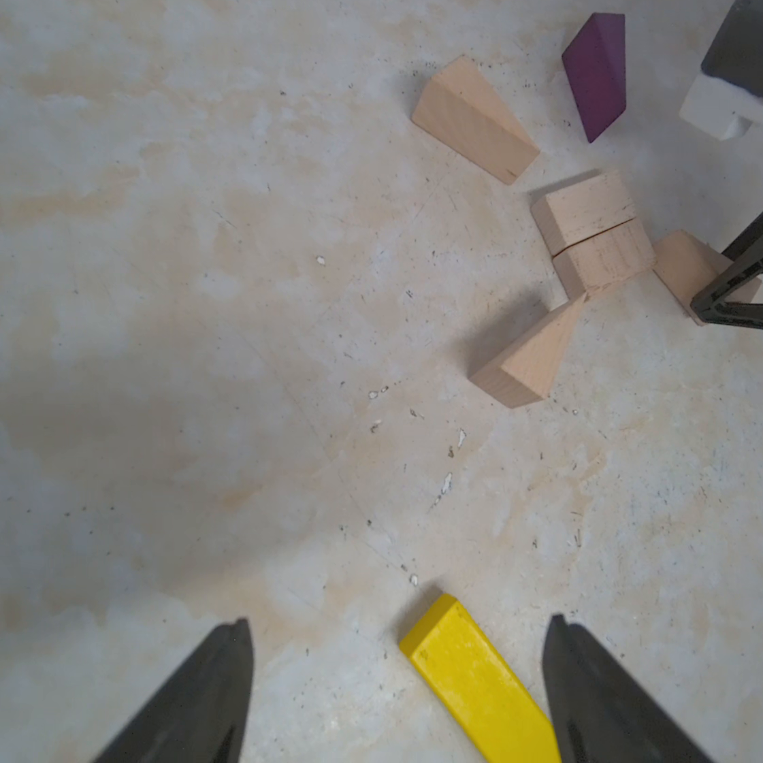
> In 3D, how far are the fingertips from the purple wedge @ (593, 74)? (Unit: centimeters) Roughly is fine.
~29 cm
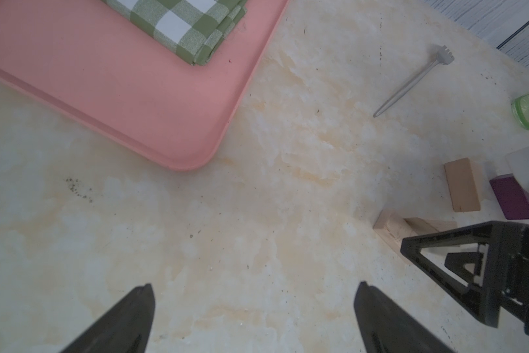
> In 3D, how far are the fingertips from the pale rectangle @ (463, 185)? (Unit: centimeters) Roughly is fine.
~34 cm
